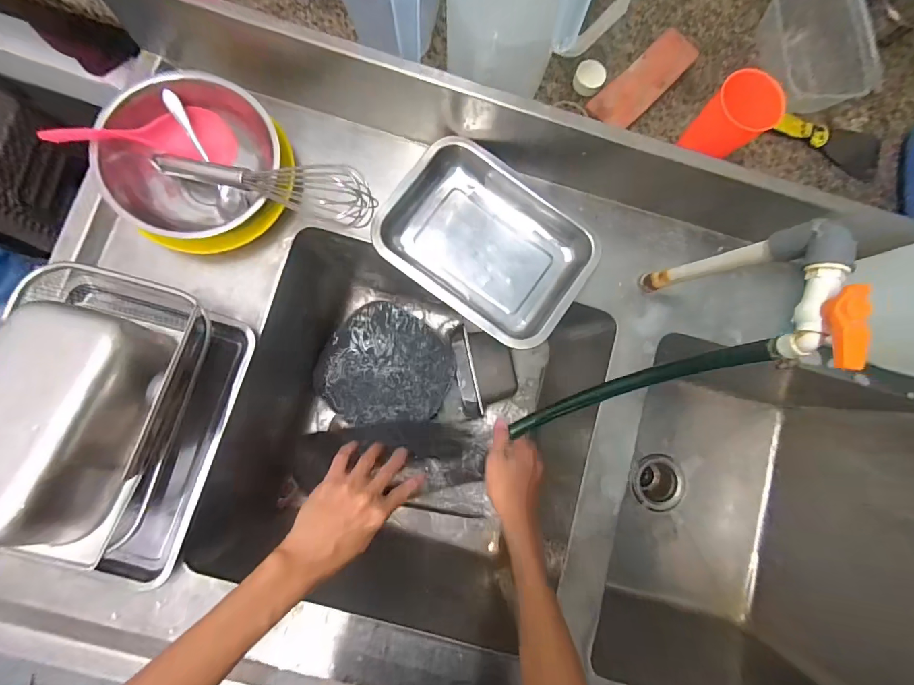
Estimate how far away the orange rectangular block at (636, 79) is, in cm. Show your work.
Endpoints: (600, 120), (688, 39)
True size ≈ 16.6 cm
Apparent size = √((688 − 600)² + (120 − 39)²) = 120 px
Focal length ≈ 400 px
Distance = focal length × true size / apparent size = 400 × 16.6 / 120 = 55.3 cm
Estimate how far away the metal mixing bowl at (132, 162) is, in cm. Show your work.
Endpoints: (89, 154), (280, 154)
True size ≈ 23.6 cm
Apparent size = 280 − 89 = 191 px
Distance = focal length × true size / apparent size = 400 × 23.6 / 191 = 49.4 cm
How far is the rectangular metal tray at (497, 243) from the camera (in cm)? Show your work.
Endpoints: (401, 180), (569, 307)
True size ≈ 27.6 cm
Apparent size = √((569 − 401)² + (307 − 180)²) = 211 px
Distance = focal length × true size / apparent size = 400 × 27.6 / 211 = 52.3 cm
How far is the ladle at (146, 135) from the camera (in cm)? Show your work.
Endpoints: (39, 131), (238, 156)
True size ≈ 24.5 cm
Apparent size = √((238 − 39)² + (156 − 131)²) = 201 px
Distance = focal length × true size / apparent size = 400 × 24.5 / 201 = 48.8 cm
